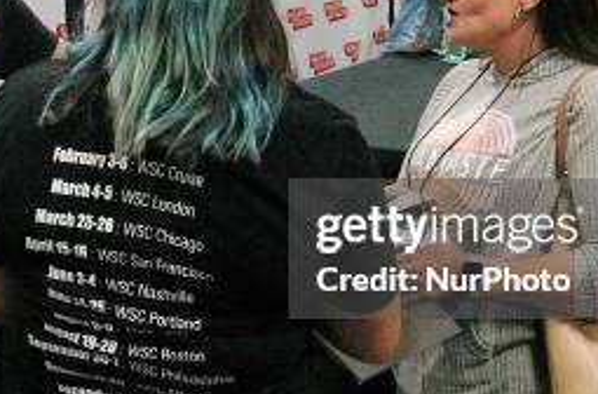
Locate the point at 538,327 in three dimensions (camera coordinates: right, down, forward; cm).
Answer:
(32, 17, 137)

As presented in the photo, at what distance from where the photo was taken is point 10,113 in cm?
88

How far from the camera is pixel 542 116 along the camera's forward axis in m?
1.33

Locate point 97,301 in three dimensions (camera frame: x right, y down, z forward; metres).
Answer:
(-0.19, 0.10, 0.91)

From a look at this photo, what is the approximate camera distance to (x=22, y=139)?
0.87m

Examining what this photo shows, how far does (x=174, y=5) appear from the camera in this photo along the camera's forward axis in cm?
83

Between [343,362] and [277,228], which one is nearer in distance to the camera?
[277,228]

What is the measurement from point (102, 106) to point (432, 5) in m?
3.16

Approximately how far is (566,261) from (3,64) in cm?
102

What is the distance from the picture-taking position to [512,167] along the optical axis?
1.35 m

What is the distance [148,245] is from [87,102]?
0.14 meters

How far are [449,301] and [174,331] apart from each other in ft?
1.84

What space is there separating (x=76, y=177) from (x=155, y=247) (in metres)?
0.10

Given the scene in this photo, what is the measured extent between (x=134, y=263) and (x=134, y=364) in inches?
4.2

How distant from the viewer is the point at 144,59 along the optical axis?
2.75 feet

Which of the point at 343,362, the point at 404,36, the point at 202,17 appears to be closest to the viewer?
the point at 202,17

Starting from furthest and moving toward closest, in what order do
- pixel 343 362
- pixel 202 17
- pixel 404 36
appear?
pixel 404 36 → pixel 343 362 → pixel 202 17

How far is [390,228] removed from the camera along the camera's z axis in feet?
3.07

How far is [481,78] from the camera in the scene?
1.50 metres

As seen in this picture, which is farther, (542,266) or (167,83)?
(542,266)

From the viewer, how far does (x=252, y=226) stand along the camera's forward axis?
865 mm

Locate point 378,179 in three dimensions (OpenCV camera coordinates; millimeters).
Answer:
(73, -18, 918)

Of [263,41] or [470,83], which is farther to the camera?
[470,83]
